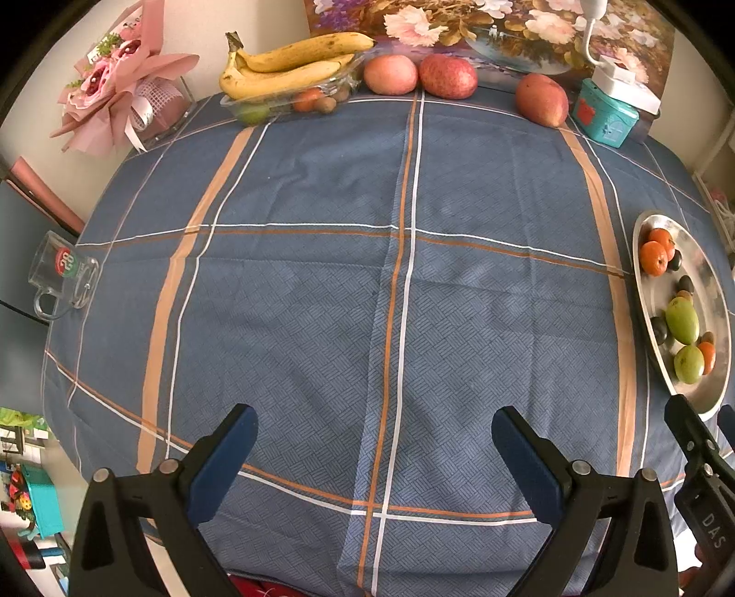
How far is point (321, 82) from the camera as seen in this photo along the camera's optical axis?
0.232m

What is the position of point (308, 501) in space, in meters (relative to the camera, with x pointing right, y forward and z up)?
(-0.044, 0.163, -0.124)

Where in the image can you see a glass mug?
[65, 280]

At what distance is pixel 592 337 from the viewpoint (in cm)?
17.7

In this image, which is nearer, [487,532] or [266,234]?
[487,532]

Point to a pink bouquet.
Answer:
(120, 92)

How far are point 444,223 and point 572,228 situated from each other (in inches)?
5.13

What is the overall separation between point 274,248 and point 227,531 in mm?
244

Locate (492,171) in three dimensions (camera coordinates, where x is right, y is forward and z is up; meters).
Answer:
(0.120, 0.231, 0.149)

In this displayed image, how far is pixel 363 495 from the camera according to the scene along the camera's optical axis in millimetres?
162

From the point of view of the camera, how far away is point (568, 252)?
0.657ft

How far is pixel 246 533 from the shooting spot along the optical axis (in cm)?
15.6

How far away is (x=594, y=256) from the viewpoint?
0.196m

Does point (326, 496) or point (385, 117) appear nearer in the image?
point (326, 496)

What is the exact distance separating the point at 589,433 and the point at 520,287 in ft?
0.428

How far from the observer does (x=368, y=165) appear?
246 millimetres

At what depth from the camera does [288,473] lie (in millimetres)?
171

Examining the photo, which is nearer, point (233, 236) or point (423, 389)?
point (423, 389)

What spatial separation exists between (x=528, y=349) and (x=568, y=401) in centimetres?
5.3
